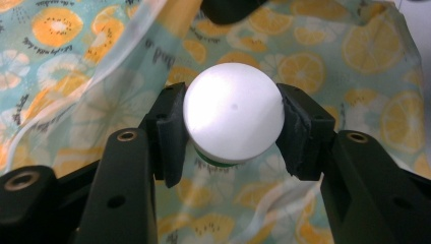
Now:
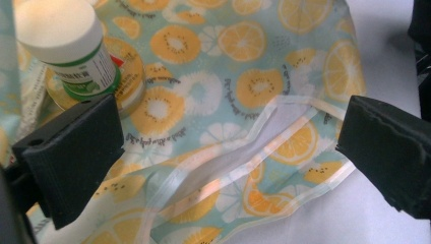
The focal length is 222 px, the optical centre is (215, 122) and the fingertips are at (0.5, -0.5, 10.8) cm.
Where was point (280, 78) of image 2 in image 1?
[336, 116]
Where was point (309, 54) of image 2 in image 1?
[369, 95]
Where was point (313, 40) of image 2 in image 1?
[376, 83]
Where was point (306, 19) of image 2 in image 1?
[371, 62]
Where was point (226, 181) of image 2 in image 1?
[281, 213]
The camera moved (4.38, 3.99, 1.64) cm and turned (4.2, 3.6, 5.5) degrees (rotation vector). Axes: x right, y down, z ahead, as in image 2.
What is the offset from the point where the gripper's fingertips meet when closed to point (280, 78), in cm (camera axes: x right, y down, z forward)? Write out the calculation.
Same point in image 1: (336, 116)
Lens distortion: small
Corrected for the turn = (336, 116) rotated by (-4.2, -3.6, -5.5) degrees = (318, 122)
Disparity in y = 122 - 78 = 44 px
Pixels from centre = 122 - 122 = 0 px
Depth = (focal length * move down - pixels from centre * move ahead) / disparity = (222 * 3.99 - 0 * 1.64) / 44 = (885.78 - 0) / 44 = 885.78 / 44 = 20.1 cm
Right of the camera = (x - centre x) * depth / focal length = (280 - 215) * 20.1 / 222 = 5.9 cm
Down from the camera = (y - centre y) * depth / focal length = (78 - 122) * 20.1 / 222 = -4.0 cm
From the fingertips = (right, down, depth) - fingertips = (5.9, -4.0, 20.1) - (0.5, -0.5, 10.8) = (5.4, -3.5, 9.3) cm
Between the fingers? no
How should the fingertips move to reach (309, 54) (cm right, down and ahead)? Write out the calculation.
Same point in image 1: (369, 95)
Lens distortion: small
Corrected for the turn = (369, 95) rotated by (-4.2, -3.6, -5.5) degrees = (346, 99)
Disparity in y = 99 - 54 = 45 px
Pixels from centre = 99 - 122 = -23 px
Depth = (focal length * move down - pixels from centre * move ahead) / disparity = (222 * 3.99 - (-23) * 1.64) / 45 = (885.78 - (-37.72)) / 45 = 923.5 / 45 = 20.5 cm
Right of the camera = (x - centre x) * depth / focal length = (309 - 215) * 20.5 / 222 = 8.7 cm
Down from the camera = (y - centre y) * depth / focal length = (54 - 122) * 20.5 / 222 = -6.3 cm
From the fingertips = (right, down, depth) - fingertips = (8.7, -6.3, 20.5) - (0.5, -0.5, 10.8) = (8.2, -5.8, 9.7) cm
Between the fingers? no
